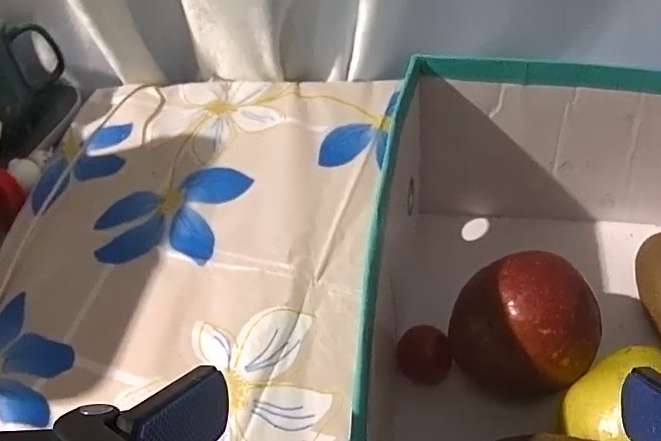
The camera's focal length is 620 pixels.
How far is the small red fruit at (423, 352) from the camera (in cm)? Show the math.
True size ~ 2.8 cm
Endpoints: (423, 325), (423, 384)
Size in pixels = 384 - 325 = 59 px
Distance from the camera = focal length * true size / size in pixels = 620 * 2.8 / 59 = 29.4 cm
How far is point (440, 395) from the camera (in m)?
0.282
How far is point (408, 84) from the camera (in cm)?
27.6
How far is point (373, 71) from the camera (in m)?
0.458
